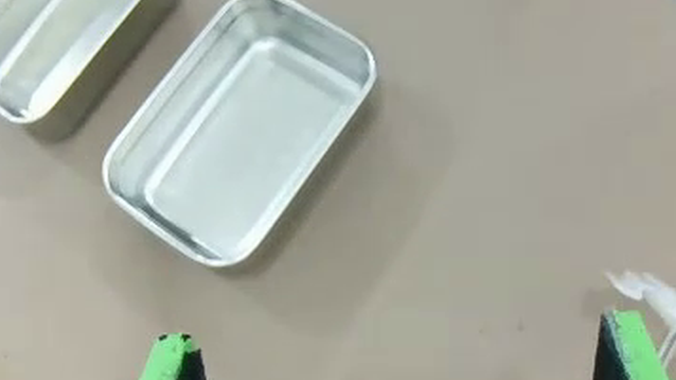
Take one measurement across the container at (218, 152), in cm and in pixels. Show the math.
True size ≈ 12.5 cm
Edges: (169, 73), (309, 175)
Size in the image = √((309 - 169)² + (175 - 73)²) = 173 px
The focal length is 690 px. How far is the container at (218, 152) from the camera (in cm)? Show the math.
Depth = focal length × true size / size in the image = 690 × 12.5 / 173 = 49.9 cm
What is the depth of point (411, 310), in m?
0.460
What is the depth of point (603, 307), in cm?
45.4
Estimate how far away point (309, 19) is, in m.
0.479
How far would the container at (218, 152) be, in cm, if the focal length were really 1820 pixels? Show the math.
Depth = focal length × true size / size in the image = 1820 × 12.5 / 173 = 131.5 cm
